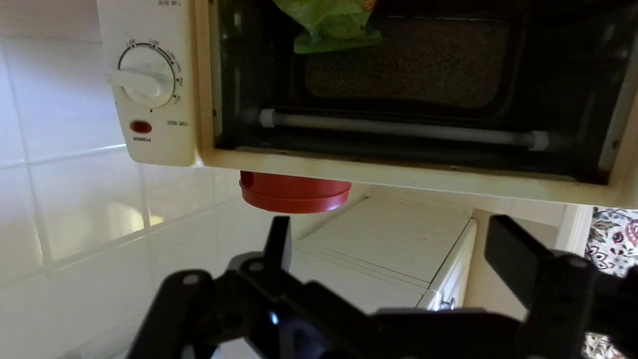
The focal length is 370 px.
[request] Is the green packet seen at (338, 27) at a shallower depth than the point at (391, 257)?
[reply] yes
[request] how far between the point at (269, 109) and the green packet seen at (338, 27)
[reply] The estimated distance from the green packet seen at (338, 27) to the point at (269, 109) is 10.0 centimetres.
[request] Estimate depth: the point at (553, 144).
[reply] From where the picture was taken, the point at (553, 144) is about 30.3 centimetres away.
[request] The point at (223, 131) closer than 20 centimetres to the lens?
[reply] no
